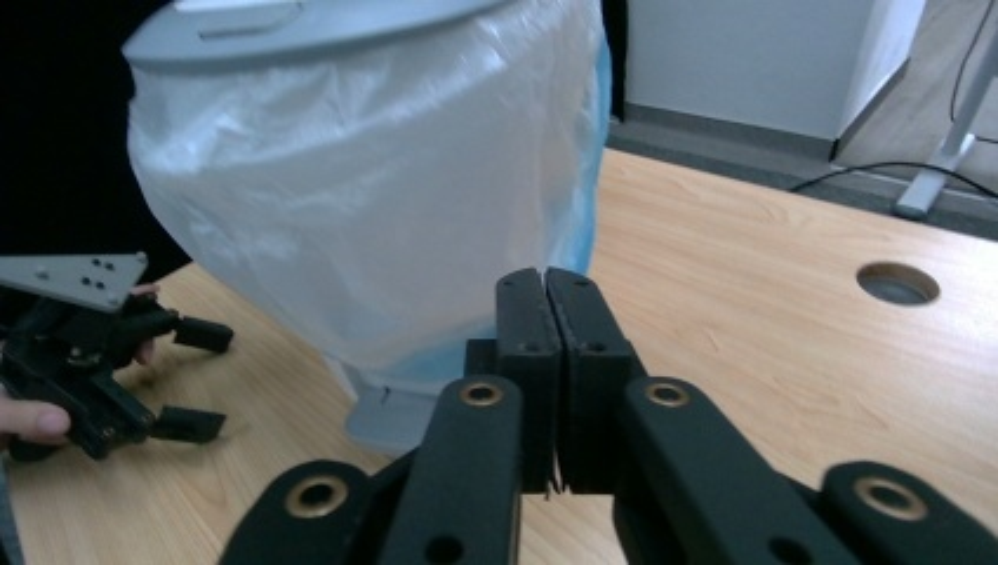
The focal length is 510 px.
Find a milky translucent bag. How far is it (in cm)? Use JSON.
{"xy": [389, 201], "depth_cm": 18.6}
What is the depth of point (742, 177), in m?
1.589
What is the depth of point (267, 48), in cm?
16.5
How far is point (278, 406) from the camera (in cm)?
37.3
